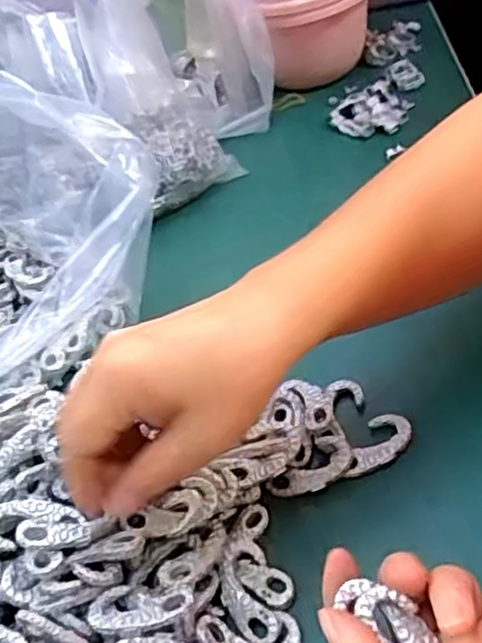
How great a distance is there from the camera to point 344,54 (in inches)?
26.28

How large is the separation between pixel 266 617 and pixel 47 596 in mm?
102

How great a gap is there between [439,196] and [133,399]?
170mm

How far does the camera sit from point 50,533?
1.097 feet

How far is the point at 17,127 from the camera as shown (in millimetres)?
587

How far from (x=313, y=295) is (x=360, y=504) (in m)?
0.129

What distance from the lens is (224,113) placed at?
65.2 centimetres

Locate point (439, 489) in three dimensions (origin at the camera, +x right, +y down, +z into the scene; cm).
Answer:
(10.5, 8.9, 36.0)

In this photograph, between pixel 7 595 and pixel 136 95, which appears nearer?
pixel 7 595

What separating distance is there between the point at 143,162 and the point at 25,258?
0.166 m

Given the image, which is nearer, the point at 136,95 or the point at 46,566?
the point at 46,566

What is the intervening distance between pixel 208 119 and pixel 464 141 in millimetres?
351

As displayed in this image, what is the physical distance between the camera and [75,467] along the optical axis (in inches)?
11.65

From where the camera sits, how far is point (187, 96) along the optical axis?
640 millimetres

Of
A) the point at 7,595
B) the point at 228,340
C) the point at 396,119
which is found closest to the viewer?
the point at 228,340

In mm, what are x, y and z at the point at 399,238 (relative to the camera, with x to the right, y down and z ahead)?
(73, -38, 314)

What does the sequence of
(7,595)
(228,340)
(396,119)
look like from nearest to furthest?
(228,340) < (7,595) < (396,119)

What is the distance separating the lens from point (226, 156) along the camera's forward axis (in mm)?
605

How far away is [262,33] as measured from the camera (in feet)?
2.025

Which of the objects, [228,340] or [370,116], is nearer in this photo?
[228,340]

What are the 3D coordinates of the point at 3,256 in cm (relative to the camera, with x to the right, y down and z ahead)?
(-18.5, -5.0, 53.4)

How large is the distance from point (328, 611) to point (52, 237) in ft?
1.288

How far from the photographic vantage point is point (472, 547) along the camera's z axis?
33.4 cm
